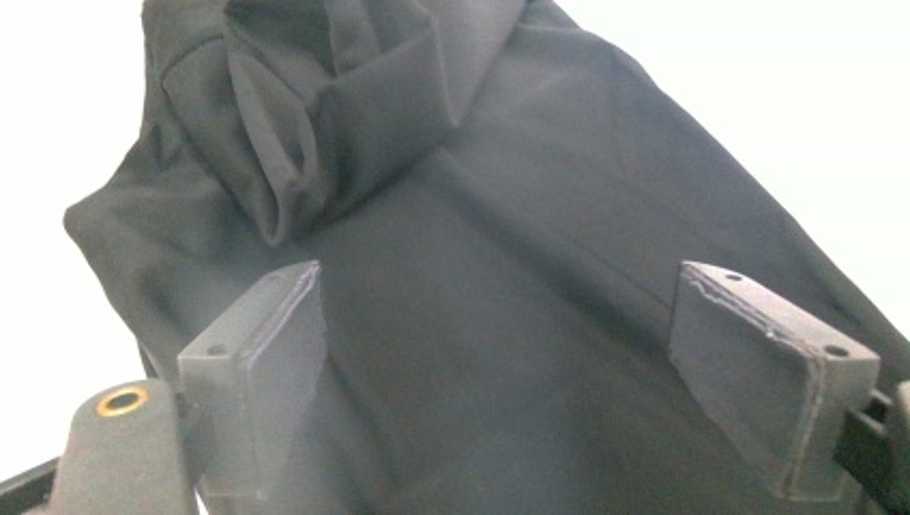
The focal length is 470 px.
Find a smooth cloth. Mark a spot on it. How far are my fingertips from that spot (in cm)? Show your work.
Where the fingertips would meet: pixel (490, 293), depth ≈ 11.2 cm
Smooth cloth: pixel (514, 202), depth ≈ 16.6 cm
Ahead = object depth − fingertip depth = 16.6 − 11.2 = 5.4 cm
Right of the fingertips ≈ 1.3 cm
Down from the fingertips ≈ -2.8 cm
Total distance = √(ahead² + right² + down²) = √(5.4² + 1.3² + (-2.8)²) = 6.2 cm
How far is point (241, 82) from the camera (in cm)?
17.3
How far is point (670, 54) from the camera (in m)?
0.216
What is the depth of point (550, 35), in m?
0.217
